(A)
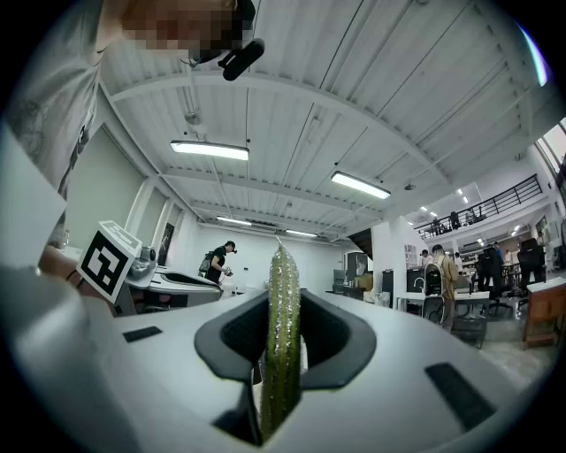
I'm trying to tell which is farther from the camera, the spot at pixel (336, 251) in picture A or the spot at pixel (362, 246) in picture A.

The spot at pixel (336, 251) in picture A

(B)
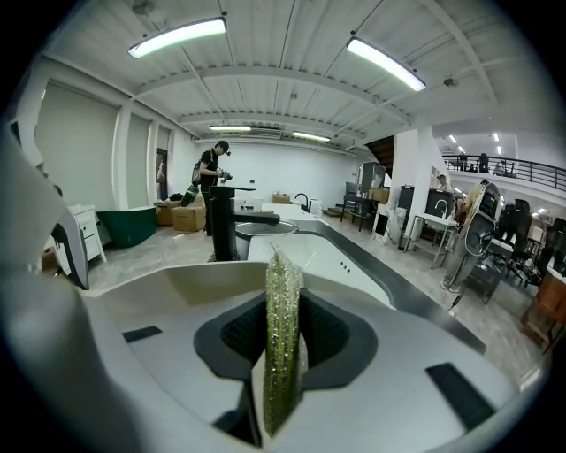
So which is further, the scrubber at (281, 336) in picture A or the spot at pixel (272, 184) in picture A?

The spot at pixel (272, 184) in picture A

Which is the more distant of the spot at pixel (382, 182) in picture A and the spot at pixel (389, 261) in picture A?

The spot at pixel (389, 261) in picture A

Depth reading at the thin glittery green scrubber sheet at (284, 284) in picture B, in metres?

0.08 meters

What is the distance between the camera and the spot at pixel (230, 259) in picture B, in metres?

0.30 meters

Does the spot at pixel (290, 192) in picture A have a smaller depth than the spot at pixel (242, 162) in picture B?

Yes

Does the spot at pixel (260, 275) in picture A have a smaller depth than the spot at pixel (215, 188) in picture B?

No

